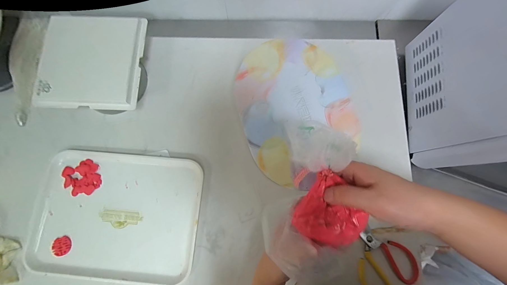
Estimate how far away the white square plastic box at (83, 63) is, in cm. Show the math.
Endpoints: (37, 68), (141, 69)
Actual size ≈ 24.5 cm
Size in pixels = sqrt((141 - 37)^2 + (69 - 68)^2) = 104 px
Focal length ≈ 220 px
Depth = focal length * actual size / size in pixels = 220 * 24.5 / 104 = 51.8 cm
